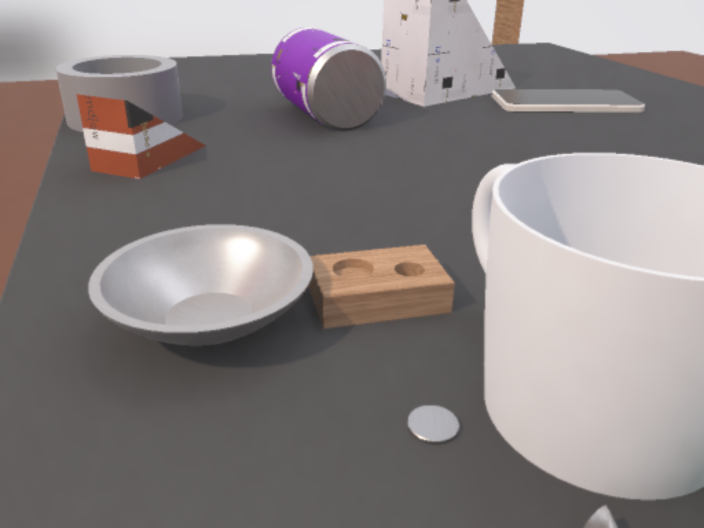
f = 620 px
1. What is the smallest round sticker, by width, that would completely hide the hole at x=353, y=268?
2.0 cm
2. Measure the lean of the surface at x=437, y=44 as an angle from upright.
0 deg
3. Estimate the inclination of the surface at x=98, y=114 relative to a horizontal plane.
90 deg
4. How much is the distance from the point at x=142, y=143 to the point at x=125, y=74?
11.9 cm
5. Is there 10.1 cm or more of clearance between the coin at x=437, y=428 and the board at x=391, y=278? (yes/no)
no
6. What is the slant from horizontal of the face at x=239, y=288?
35 deg
